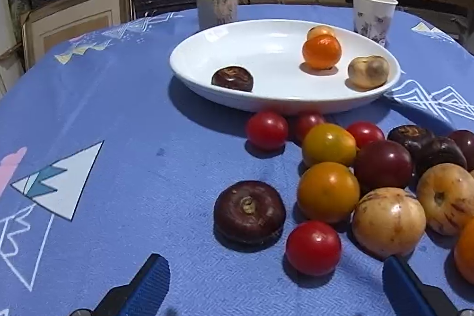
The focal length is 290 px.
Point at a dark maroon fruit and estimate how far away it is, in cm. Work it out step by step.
Pixel: (249, 211)
Edge pixels: (214, 213), (285, 213)
Span in pixels = 285 − 214 = 71 px
True span ≈ 4.1 cm
Distance = focal length × true span / span in pixels = 290 × 4.1 / 71 = 16.7 cm
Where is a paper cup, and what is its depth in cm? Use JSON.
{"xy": [373, 10], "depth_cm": 36.3}
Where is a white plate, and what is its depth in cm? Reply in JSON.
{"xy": [265, 46], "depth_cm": 37.1}
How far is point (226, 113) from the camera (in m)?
0.263
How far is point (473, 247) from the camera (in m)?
0.129
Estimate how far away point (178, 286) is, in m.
0.148
